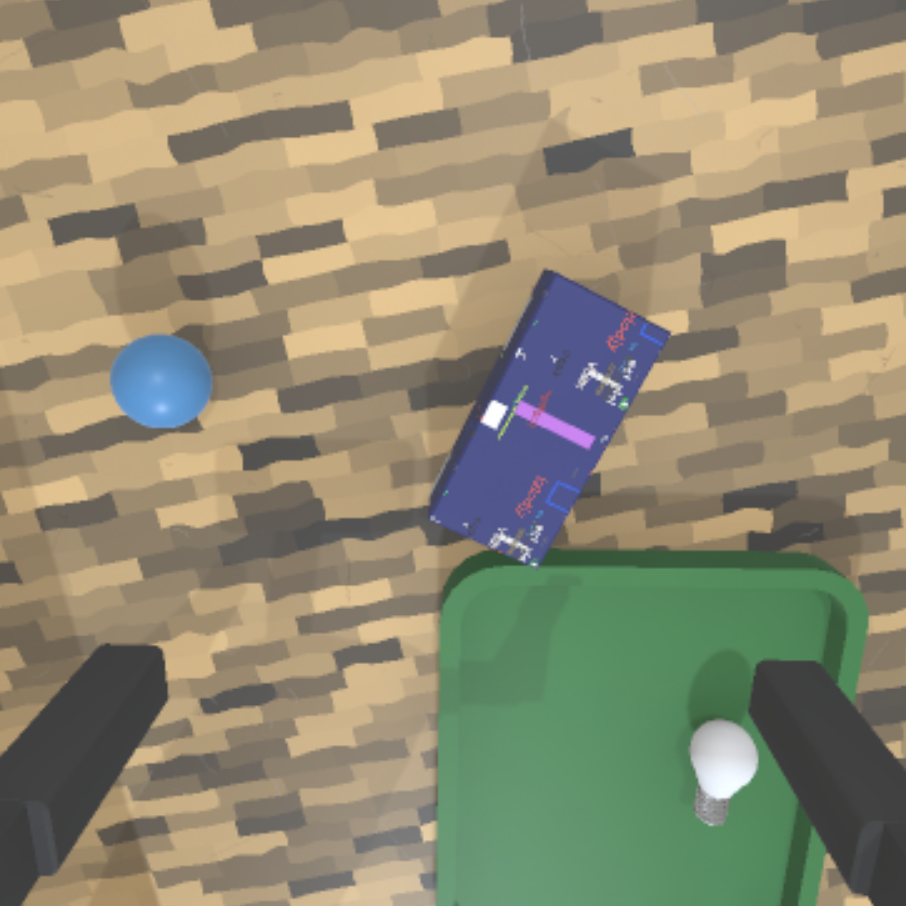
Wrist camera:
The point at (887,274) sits 19.9 cm from the gripper's fingertips.
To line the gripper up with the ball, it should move 8.8 cm to the left and 3.0 cm up.
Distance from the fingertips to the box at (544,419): 10.7 cm.
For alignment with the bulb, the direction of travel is right.
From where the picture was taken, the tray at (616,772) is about 27.5 cm away.
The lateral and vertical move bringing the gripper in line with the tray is 5.8 cm to the right and 12.8 cm down.
